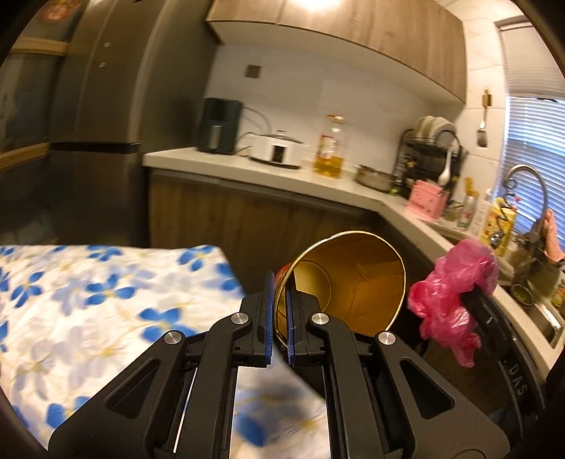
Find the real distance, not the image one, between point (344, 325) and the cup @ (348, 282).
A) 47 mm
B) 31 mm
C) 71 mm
C
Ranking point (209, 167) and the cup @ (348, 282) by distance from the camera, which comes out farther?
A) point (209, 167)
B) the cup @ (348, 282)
A
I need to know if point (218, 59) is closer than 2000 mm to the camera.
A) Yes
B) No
A
